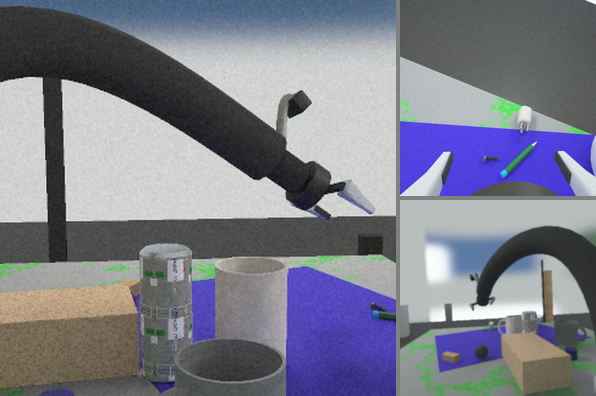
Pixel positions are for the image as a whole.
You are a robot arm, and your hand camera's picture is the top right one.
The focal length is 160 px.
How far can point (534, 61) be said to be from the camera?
1609 millimetres

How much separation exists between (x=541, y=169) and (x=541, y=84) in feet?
3.935

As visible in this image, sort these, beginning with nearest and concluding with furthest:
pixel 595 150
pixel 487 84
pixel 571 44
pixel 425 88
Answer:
pixel 595 150 < pixel 425 88 < pixel 487 84 < pixel 571 44

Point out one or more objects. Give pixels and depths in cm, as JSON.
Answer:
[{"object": "pen", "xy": [517, 160], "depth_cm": 27.5}, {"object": "charger", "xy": [524, 118], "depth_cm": 31.3}, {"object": "bolt", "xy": [490, 158], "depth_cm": 26.8}]

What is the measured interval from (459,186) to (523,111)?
0.171 metres

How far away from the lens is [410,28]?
141.9 cm

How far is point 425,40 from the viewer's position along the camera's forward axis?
1372 millimetres

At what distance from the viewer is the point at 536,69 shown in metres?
1.532

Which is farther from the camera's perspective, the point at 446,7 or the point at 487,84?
the point at 446,7

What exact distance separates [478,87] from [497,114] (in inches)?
34.86

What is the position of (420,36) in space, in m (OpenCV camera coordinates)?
(-0.669, -0.531, 1.388)

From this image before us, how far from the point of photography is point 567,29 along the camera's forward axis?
230.5 centimetres

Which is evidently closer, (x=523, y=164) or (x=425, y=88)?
(x=523, y=164)

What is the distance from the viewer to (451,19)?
1682 millimetres

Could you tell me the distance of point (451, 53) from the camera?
1.354 meters

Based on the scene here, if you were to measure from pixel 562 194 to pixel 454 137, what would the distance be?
8.01 inches

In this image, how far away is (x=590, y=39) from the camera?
2.311 meters

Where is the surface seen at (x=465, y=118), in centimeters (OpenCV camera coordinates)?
(-6.2, 3.9, 31.1)
